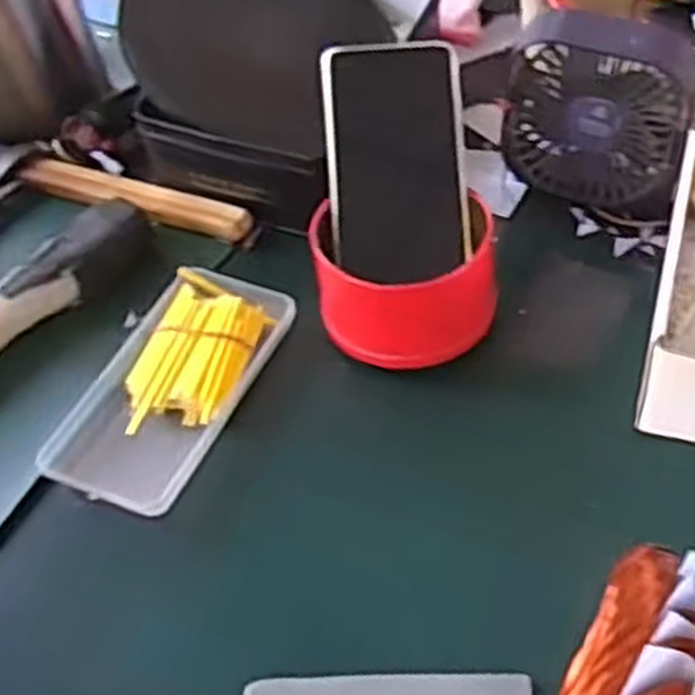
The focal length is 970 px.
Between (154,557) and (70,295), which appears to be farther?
(70,295)

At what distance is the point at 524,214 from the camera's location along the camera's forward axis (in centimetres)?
64.2

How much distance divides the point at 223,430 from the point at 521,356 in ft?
0.584

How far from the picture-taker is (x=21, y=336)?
1.994 ft

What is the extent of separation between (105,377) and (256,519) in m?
0.121

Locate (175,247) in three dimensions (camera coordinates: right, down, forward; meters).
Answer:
(-0.107, -0.064, 0.632)

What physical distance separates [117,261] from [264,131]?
13.8cm

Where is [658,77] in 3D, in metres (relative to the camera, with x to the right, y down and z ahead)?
(0.190, -0.165, 0.572)

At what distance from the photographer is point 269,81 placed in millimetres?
690

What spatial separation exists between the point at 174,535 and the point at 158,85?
0.952 feet

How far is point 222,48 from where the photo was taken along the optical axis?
0.671 metres

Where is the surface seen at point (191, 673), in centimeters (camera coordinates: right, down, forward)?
(-7.4, 15.8, 48.4)

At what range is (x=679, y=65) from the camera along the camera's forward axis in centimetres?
56.5

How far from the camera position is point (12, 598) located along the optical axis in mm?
510

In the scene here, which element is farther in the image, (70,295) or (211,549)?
(70,295)

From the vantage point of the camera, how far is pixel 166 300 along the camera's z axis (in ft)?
1.941

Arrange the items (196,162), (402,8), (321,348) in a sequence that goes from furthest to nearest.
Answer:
(402,8) → (196,162) → (321,348)

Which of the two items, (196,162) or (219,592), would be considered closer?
(219,592)

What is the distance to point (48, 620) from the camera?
1.649 ft

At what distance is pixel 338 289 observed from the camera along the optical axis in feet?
1.818

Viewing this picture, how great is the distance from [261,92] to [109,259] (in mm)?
163

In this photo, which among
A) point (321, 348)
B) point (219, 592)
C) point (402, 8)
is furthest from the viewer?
point (402, 8)

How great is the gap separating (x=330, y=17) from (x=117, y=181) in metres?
0.201
